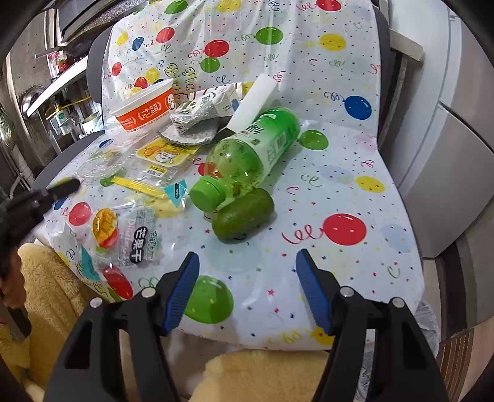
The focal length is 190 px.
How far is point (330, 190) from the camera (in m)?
0.225
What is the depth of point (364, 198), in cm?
21.0
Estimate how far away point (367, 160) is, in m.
0.269
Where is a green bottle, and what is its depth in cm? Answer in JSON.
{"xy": [240, 161], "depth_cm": 18.5}
